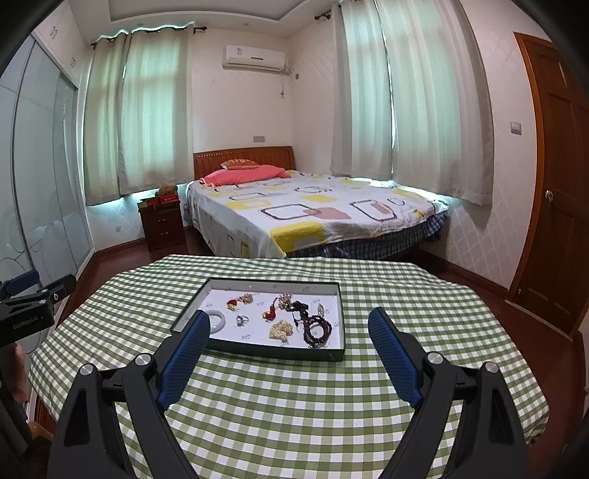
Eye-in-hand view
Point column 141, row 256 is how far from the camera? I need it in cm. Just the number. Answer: 194.2
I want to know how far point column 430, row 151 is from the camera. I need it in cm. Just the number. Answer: 126.2
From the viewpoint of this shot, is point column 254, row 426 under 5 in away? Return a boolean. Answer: False
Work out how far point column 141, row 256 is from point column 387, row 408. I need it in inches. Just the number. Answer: 92.9
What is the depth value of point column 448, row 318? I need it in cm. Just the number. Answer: 39.3
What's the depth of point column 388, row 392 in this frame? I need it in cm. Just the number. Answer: 26.8
